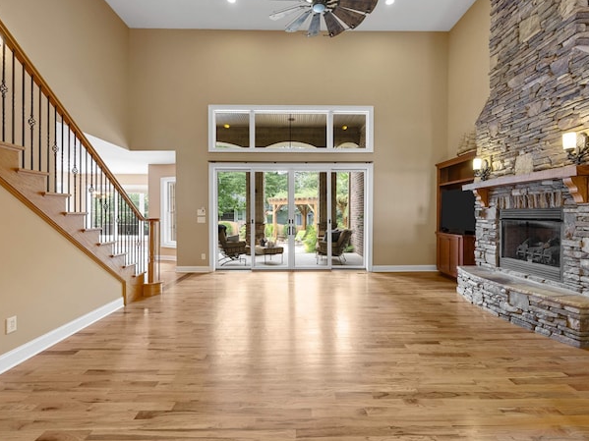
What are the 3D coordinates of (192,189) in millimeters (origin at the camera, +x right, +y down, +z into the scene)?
(-2318, -714, 6943)

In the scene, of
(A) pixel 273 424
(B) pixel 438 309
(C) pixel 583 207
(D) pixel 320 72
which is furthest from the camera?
(D) pixel 320 72

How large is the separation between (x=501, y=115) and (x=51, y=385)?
6.27 m

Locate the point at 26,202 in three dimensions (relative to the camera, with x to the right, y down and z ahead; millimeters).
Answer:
(-2474, -163, 2817)

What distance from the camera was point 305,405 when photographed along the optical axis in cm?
214

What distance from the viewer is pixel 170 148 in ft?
22.7

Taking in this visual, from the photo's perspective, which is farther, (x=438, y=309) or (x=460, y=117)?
(x=460, y=117)

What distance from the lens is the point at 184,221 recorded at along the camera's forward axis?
22.9 ft

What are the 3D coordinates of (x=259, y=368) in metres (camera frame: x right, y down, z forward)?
(-0.30, 1.26, 2.63)

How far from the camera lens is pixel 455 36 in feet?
21.8

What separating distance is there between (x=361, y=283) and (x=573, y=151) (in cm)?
360

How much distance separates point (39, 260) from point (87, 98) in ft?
12.6

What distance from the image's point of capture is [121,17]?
642 centimetres

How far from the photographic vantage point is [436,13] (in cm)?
629

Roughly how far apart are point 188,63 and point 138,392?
265 inches

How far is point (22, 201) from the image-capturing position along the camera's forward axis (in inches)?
110

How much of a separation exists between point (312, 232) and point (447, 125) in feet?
12.9

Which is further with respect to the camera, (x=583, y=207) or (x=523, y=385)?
(x=583, y=207)

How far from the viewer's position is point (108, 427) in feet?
6.28

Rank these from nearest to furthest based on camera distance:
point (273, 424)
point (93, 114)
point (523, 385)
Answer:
point (273, 424) → point (523, 385) → point (93, 114)

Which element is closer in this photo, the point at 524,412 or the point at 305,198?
the point at 524,412

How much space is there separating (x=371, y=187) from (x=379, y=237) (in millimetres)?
1160

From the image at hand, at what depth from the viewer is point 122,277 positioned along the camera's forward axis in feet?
14.2
